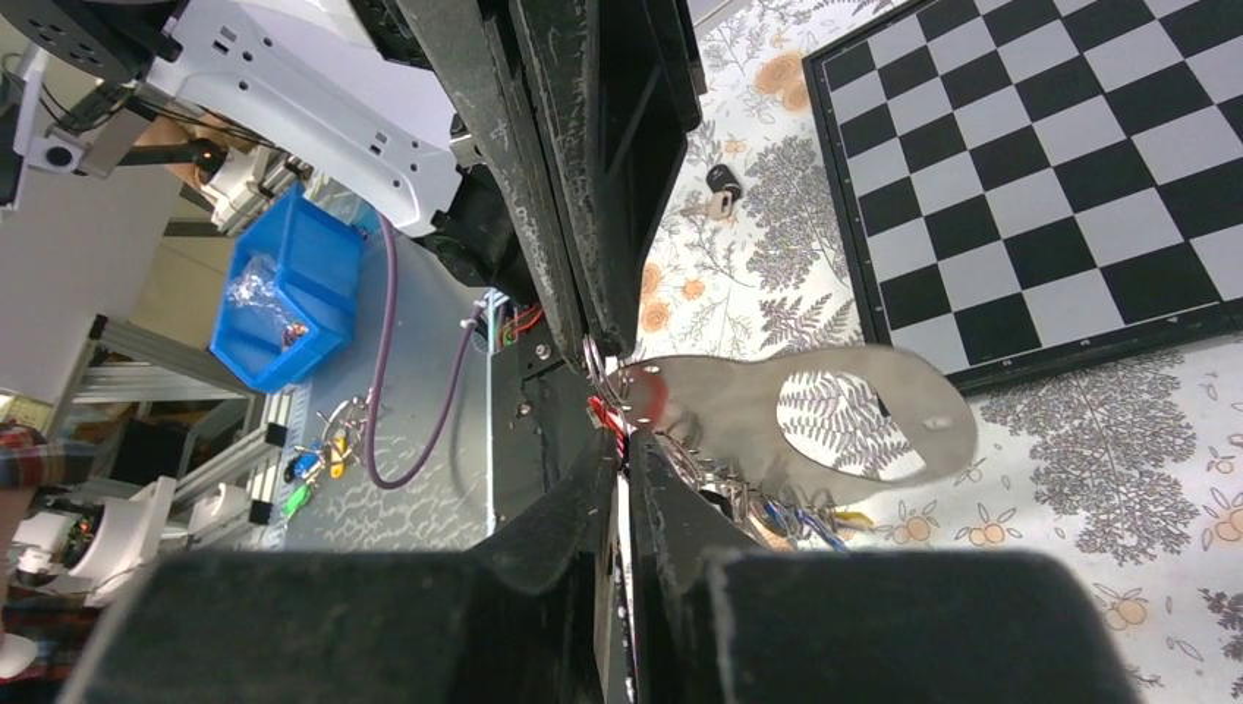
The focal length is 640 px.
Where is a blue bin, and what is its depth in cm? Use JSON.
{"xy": [312, 245], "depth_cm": 83.7}
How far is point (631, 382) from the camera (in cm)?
14.9
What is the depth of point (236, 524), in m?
0.782
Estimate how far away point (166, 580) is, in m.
0.033
